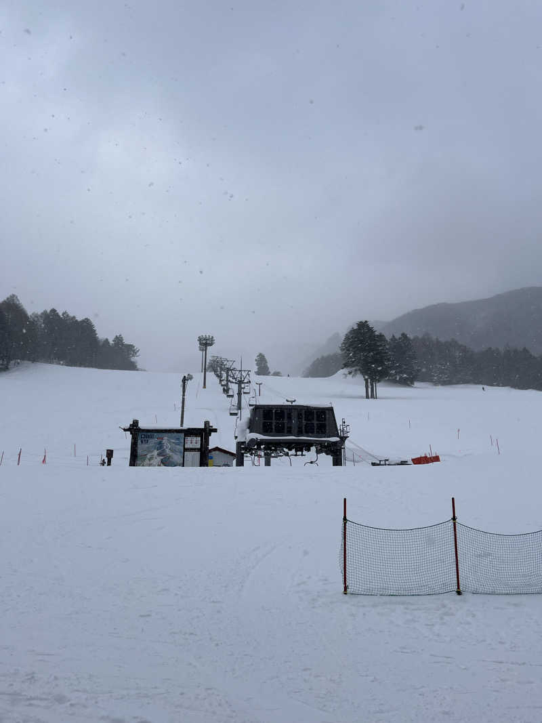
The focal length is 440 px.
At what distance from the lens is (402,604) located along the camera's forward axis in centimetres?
866

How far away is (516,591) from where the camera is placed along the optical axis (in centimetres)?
919

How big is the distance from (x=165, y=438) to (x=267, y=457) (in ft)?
24.8

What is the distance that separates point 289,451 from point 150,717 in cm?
2764

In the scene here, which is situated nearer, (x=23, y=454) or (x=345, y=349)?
(x=23, y=454)

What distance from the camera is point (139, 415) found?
165 feet

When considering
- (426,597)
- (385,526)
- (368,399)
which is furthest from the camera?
(368,399)

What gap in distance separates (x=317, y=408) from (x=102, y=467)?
16.1m

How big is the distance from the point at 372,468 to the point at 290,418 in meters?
9.50

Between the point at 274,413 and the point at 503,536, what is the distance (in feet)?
70.6

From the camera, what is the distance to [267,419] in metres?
32.9

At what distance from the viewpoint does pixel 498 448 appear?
3531 centimetres

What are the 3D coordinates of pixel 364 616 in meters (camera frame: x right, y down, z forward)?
(1.73, 4.74, 8.10)

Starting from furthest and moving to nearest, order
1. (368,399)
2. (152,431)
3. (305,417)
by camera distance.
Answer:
1. (368,399)
2. (305,417)
3. (152,431)

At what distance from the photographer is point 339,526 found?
547 inches

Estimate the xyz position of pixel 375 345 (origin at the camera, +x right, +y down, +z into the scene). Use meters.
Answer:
(17.70, -2.63, 73.62)

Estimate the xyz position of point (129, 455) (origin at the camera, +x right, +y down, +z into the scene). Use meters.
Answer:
(-11.44, 7.53, 35.09)

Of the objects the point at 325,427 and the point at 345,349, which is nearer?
the point at 325,427

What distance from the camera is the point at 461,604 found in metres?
8.62

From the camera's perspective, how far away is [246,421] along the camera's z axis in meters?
33.9

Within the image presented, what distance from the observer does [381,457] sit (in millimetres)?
34812

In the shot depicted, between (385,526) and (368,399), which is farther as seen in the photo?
(368,399)

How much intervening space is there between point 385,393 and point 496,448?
4106 cm
